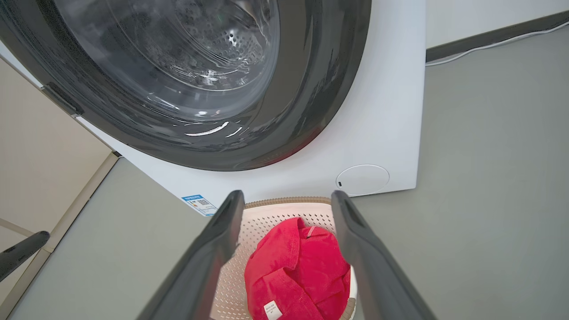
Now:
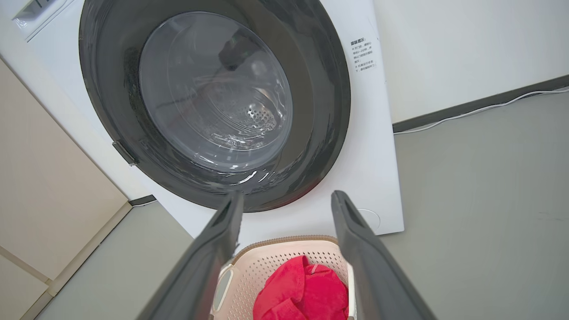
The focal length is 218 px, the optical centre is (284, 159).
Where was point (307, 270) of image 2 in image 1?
[303, 233]
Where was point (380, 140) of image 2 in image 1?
[407, 73]
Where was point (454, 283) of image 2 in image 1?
[467, 244]
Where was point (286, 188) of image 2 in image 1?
[276, 142]
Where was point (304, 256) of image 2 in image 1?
[299, 218]
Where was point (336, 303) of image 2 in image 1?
[334, 270]
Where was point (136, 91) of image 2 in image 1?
[51, 10]
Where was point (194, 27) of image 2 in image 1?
out of view
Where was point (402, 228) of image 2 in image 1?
[413, 185]
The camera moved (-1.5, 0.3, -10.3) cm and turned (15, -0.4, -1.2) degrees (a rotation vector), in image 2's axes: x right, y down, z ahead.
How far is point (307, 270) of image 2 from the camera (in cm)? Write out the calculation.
Same point in image 1: (303, 233)
Lens distortion: small
Without the rotation = (303, 233) rotated by (-15, 0.4, 1.2) degrees = (305, 305)
Disparity in y = 305 - 270 = 35 px
Pixels from centre = 305 - 159 = 146 px
Depth = (focal length · move down - pixels from centre · move ahead) / disparity = (218 · 0.3 - 146 · (-10.3)) / 35 = (65.4 - (-1503.8)) / 35 = 1569.2 / 35 = 44.8 cm
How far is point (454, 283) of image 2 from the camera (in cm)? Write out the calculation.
Same point in image 1: (467, 244)
Lens distortion: too large to triangulate
Depth ≈ 43.4 cm
